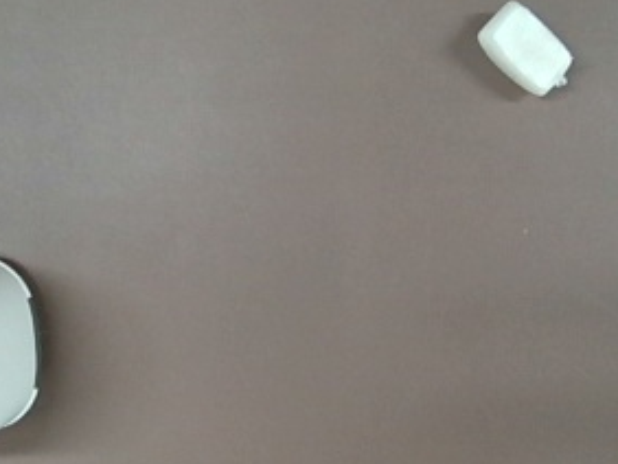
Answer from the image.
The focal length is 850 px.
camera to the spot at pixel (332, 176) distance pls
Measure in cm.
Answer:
It's roughly 63.9 centimeters from the lens.
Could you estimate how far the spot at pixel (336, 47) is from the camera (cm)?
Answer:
63.5 centimeters or so.
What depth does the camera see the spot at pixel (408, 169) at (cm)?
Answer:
Roughly 63.7 centimeters.
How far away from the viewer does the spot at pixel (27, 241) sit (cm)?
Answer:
Maybe 64.8 centimeters.
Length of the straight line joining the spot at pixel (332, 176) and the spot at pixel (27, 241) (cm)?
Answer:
~23.6 centimeters
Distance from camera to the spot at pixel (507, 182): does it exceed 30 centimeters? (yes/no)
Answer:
Yes.
